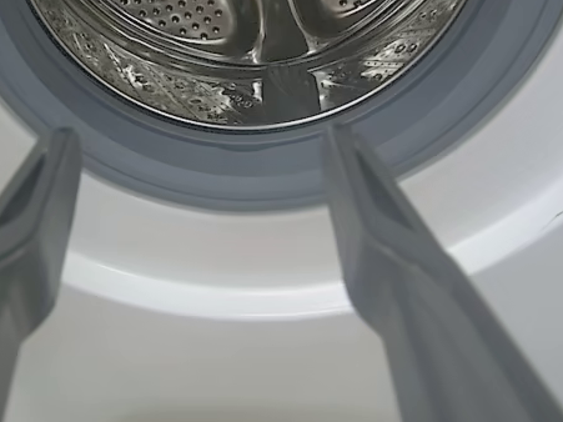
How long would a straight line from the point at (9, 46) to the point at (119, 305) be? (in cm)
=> 19.5
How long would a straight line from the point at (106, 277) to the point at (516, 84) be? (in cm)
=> 29.2
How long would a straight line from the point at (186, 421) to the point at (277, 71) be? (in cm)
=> 39.7
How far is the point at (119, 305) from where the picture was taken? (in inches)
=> 17.2
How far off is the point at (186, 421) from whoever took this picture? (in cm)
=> 53.2
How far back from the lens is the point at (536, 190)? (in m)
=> 0.403
